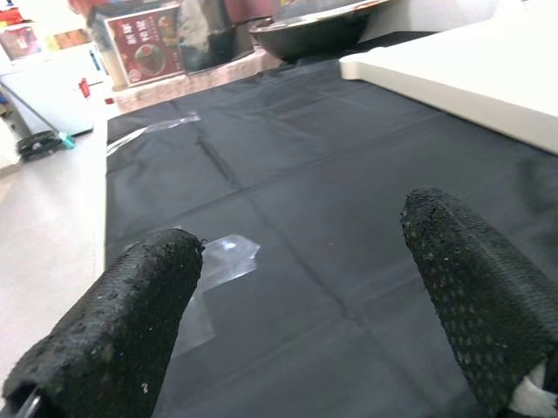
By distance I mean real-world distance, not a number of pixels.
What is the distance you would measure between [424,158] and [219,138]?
282 mm

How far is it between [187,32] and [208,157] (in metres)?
0.742

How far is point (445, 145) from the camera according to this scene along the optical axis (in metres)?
0.379

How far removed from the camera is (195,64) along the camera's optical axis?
106.2cm

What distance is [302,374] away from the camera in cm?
19.5

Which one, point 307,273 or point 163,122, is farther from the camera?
point 163,122

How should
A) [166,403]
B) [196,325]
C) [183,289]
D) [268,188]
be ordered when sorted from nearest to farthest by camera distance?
[183,289] → [166,403] → [196,325] → [268,188]

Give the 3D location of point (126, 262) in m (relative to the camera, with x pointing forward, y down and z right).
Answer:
(0.073, 0.011, -0.032)

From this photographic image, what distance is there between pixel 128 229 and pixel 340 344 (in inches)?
9.66

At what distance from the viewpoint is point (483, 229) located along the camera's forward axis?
76 millimetres

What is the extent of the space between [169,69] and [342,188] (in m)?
0.893

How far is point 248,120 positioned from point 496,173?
0.354m

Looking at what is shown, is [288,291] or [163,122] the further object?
[163,122]

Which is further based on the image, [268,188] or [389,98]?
[389,98]

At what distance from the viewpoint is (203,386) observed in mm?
197

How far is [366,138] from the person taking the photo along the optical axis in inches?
16.83

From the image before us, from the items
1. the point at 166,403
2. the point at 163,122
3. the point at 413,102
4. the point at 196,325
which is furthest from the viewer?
the point at 163,122

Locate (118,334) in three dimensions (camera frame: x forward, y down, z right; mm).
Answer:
(60, 22, -28)

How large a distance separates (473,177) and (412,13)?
73.0 centimetres

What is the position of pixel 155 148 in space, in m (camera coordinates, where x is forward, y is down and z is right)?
(0.529, -0.087, -0.190)

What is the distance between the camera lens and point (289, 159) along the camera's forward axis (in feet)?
1.363

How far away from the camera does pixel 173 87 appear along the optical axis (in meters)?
1.047

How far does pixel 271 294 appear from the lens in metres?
0.248
